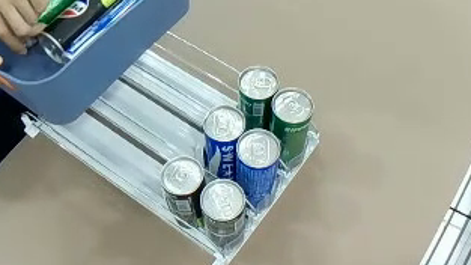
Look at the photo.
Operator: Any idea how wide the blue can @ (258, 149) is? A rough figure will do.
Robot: Looks like 0.05 m.
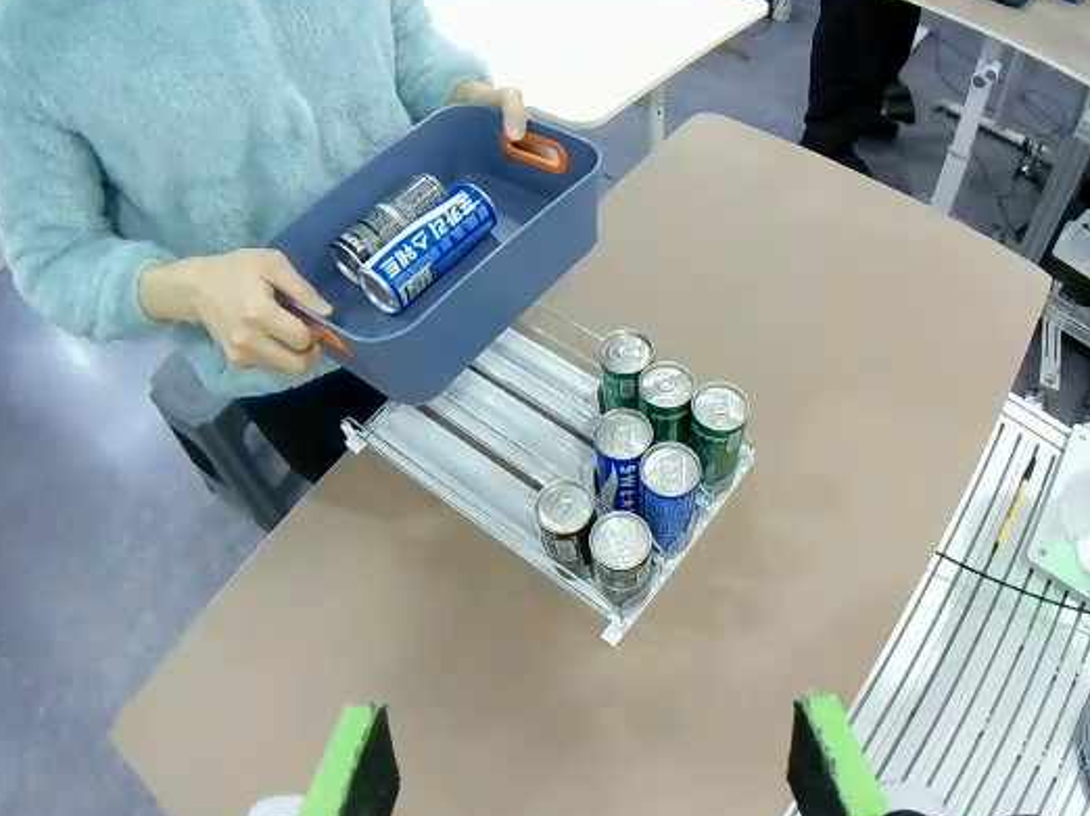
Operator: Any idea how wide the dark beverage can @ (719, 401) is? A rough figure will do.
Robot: Looks like 0.05 m.
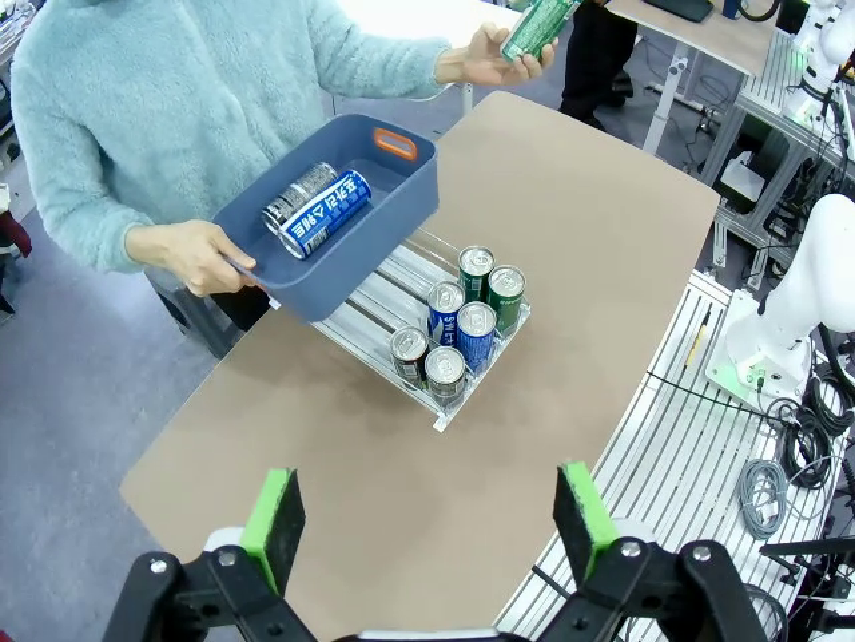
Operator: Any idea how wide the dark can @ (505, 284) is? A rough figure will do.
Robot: Looks like 0.04 m.
